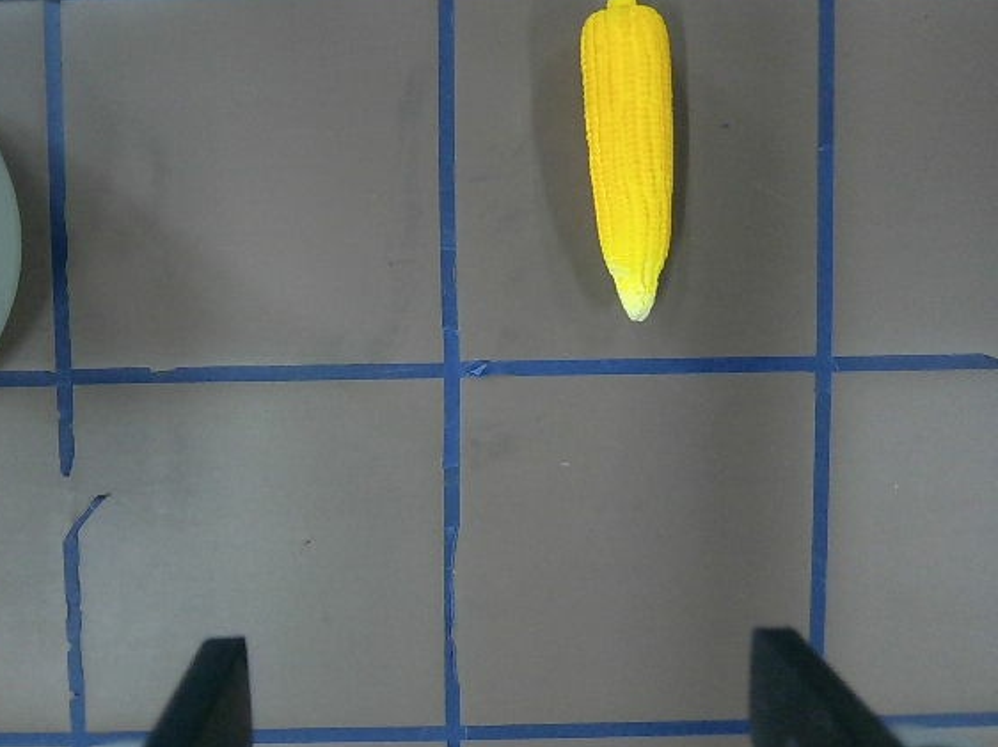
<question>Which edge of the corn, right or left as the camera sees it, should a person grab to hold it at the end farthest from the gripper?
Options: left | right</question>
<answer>right</answer>
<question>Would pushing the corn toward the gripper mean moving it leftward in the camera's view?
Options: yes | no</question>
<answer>yes</answer>
